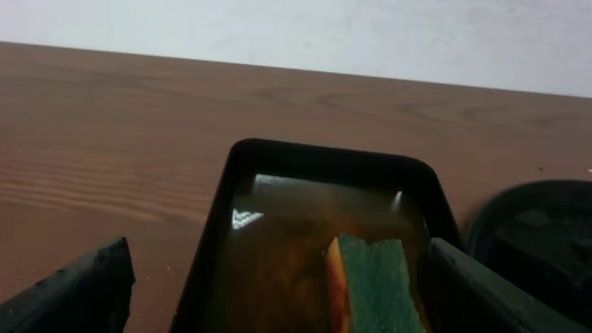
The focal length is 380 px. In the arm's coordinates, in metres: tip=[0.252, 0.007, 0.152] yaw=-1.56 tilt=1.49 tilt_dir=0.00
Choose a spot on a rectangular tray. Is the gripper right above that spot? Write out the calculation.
Rectangular tray: at (302, 193)
Spot straight below the gripper: below the image
Error right in the image ≈ 0.040 m
Error up in the image ≈ 0.209 m
Image right, in the arm's axes = (cos(yaw), sin(yaw)) = (cos(-1.56), sin(-1.56)) = (0.011, -1.000)
Image up, in the arm's axes = (-sin(yaw), cos(yaw)) = (1.000, 0.011)
Move = error right · image right + error up · image up = 0.040 · (0.011, -1.000) + 0.209 · (1.000, 0.011) = (0.209, -0.038) m
New position = tip + move = (0.252, 0.007) + (0.209, -0.038) = (0.461, -0.031) m
Length of the move = √(0.209² + (-0.038)²) = 0.212 m
Lined up (within 0.02 m)? 0.212 ≥ 0.02, so no
